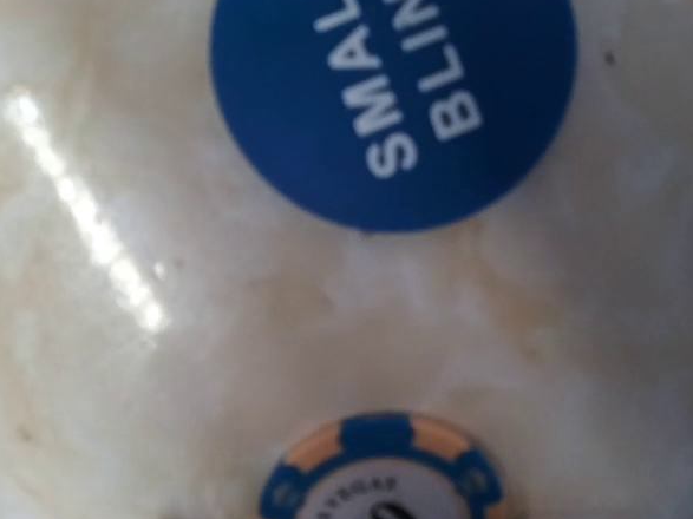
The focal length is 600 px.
Camera distance of pixel (553, 48)?
[A] 7.6 centimeters [B] 11.3 centimeters
=> [A]
Give me the direct distance from pixel (177, 107) to pixel (312, 64).
=> 2.0 centimeters
Give me the depth of pixel (448, 124).
[A] 13.2 centimeters [B] 7.7 centimeters [C] 22.3 centimeters
=> [B]
how far is it pixel (610, 361) to pixel (553, 48)
[A] 11.3 centimeters [B] 4.7 centimeters [C] 7.3 centimeters
=> [B]
Please report the distance between the lens and pixel (177, 107).
[A] 8.0 centimeters [B] 4.6 centimeters [C] 13.7 centimeters [D] 23.6 centimeters
=> [A]
I want to know how far pixel (387, 286) is from pixel (462, 451).
[A] 11.8 centimeters [B] 1.4 centimeters [C] 5.8 centimeters [D] 2.8 centimeters
=> [D]
Can you tell how far pixel (610, 361) is from the camera?
[A] 5.9 centimeters [B] 8.8 centimeters
=> [B]
